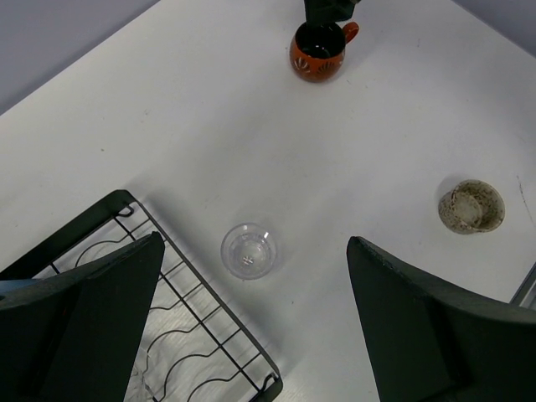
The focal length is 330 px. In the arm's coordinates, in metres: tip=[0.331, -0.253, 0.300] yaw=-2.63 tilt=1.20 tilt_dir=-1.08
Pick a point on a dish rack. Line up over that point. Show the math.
Dish rack: pixel (198, 353)
Where the gripper would land: (250, 287)
Gap right in the image ≈ -0.059 m
Gap up in the image ≈ -0.079 m
Image right, in the arm's axes = (cos(yaw), sin(yaw)) = (cos(-2.63), sin(-2.63)) = (-0.872, -0.490)
Image up, in the arm's axes = (-sin(yaw), cos(yaw)) = (0.490, -0.872)
Move = gap right · image right + gap up · image up = -0.059 · (-0.872, -0.490) + (-0.079) · (0.490, -0.872) = (0.013, 0.098) m
Goal = tip + move = (0.331, -0.253) + (0.013, 0.098) = (0.344, -0.155) m
Distance to move = √(0.013² + 0.098²) = 0.099 m
Lined up to begin with (within 0.02 m)? 0.099 ≥ 0.02, so no
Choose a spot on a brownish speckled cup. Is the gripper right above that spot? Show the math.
Brownish speckled cup: pixel (471, 208)
Where the gripper would land: (250, 287)
Gap right in the image ≈ 0.311 m
Gap up in the image ≈ 0.112 m
Image right, in the arm's axes = (cos(yaw), sin(yaw)) = (cos(-2.63), sin(-2.63)) = (-0.872, -0.490)
Image up, in the arm's axes = (-sin(yaw), cos(yaw)) = (0.490, -0.872)
Move = gap right · image right + gap up · image up = 0.311 · (-0.872, -0.490) + 0.112 · (0.490, -0.872) = (-0.216, -0.250) m
Goal = tip + move = (0.331, -0.253) + (-0.216, -0.250) = (0.115, -0.503) m
Distance to move = √((-0.216)² + (-0.250)²) = 0.330 m
Lined up (within 0.02 m)? 0.330 ≥ 0.02, so no
